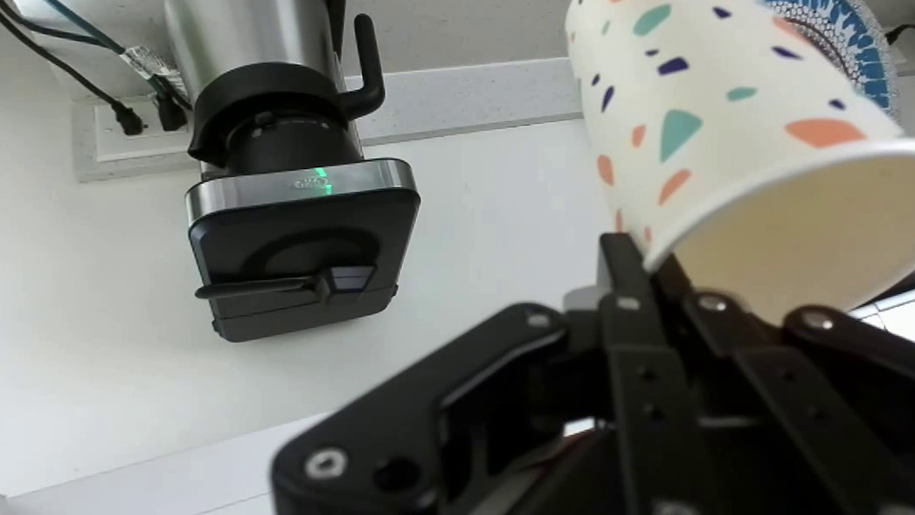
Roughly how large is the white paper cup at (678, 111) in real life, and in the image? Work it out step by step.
Real size ≈ 13.2 cm
Edge pixels: (566, 17), (888, 287)
Size in the image = √((888 − 566)² + (287 − 17)²) = 420 px
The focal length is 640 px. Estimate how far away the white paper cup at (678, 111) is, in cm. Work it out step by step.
Depth = focal length × real size / size in the image = 640 × 13.2 / 420 = 20.1 cm
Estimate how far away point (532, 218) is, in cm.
84.0
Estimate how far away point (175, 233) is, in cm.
71.3
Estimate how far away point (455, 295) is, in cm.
76.1
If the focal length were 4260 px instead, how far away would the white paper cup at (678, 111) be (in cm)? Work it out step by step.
Depth = focal length × real size / size in the image = 4260 × 13.2 / 420 = 133.9 cm
